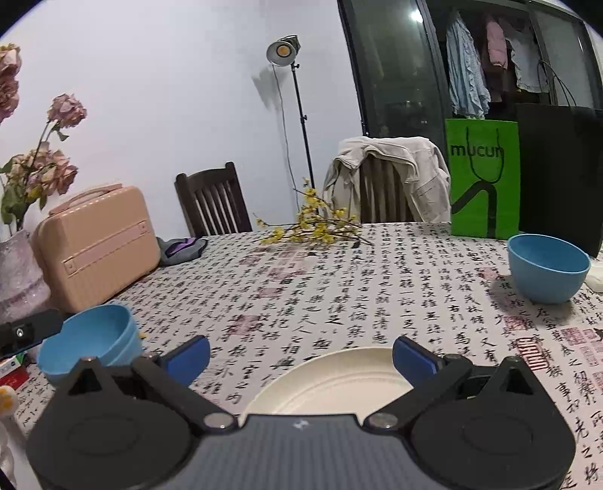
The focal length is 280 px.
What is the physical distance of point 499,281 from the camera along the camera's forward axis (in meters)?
0.386

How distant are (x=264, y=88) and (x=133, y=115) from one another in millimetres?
1205

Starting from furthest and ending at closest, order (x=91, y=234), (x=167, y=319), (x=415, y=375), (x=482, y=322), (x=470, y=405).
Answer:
(x=91, y=234) > (x=167, y=319) > (x=482, y=322) > (x=415, y=375) > (x=470, y=405)

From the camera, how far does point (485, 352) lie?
26.3 cm

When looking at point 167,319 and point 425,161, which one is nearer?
point 167,319

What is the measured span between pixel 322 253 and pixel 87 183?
28.08 inches

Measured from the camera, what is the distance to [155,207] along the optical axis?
894 mm

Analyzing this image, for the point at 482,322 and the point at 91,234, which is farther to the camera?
the point at 91,234

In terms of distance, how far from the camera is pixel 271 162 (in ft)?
5.920

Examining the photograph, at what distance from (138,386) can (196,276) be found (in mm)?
566

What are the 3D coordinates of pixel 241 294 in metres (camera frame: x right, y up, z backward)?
(-0.108, -0.040, -0.494)

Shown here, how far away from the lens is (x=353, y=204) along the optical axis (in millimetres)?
1321

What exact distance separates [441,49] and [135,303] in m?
3.050

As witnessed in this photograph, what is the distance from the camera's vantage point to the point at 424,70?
1.534m

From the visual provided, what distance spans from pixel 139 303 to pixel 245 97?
4.791ft

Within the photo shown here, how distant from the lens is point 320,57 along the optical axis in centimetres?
154.1

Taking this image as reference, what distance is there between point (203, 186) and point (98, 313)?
2.917ft

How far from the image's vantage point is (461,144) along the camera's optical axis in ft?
1.640

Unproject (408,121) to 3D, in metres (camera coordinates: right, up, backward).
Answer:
(0.796, 1.131, -1.772)

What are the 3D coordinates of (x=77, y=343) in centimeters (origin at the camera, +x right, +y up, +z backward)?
(-32.4, -10.2, -29.7)

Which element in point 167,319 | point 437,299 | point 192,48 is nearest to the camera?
point 437,299

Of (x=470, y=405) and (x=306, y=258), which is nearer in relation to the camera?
(x=470, y=405)

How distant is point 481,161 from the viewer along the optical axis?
19.25 inches
